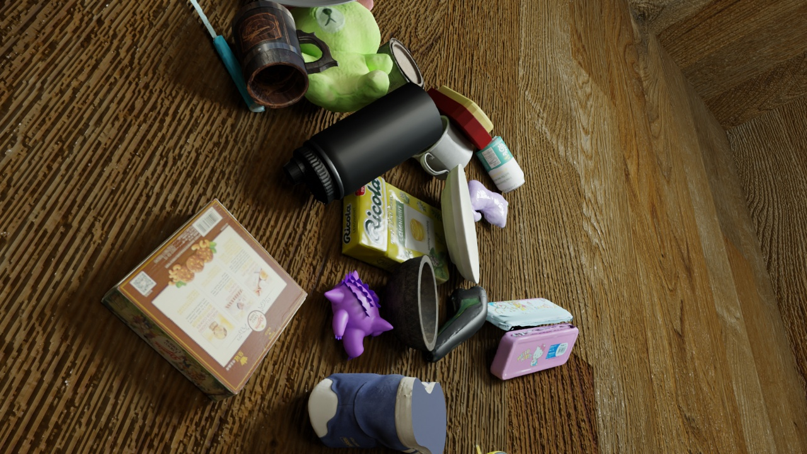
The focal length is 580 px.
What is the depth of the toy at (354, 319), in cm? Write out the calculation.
Opposite edges: (324, 293), (363, 351)
True size across the view ≈ 8.3 cm
Size in pixels = √((363 − 324)² + (351 − 293)²) = 70 px
Distance from the camera = focal length × true size ÷ size in pixels = 580 × 8.3 ÷ 70 = 68.8 cm
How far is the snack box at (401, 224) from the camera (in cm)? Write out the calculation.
Opposite edges: (341, 236), (444, 236)
True size across the view ≈ 14.4 cm
Size in pixels = 444 − 341 = 103 px
Distance from the camera = focal length × true size ÷ size in pixels = 580 × 14.4 ÷ 103 = 81.1 cm
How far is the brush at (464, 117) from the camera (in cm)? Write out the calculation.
Opposite edges: (431, 88), (487, 145)
True size across the view ≈ 13.3 cm
Size in pixels = √((487 − 431)² + (145 − 88)²) = 80 px
Distance from the camera = focal length × true size ÷ size in pixels = 580 × 13.3 ÷ 80 = 96.4 cm
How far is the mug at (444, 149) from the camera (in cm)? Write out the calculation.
Opposite edges: (459, 131), (429, 174)
True size across the view ≈ 8.4 cm
Size in pixels = √((459 − 429)² + (174 − 131)²) = 52 px
Distance from the camera = focal length × true size ÷ size in pixels = 580 × 8.4 ÷ 52 = 93.7 cm
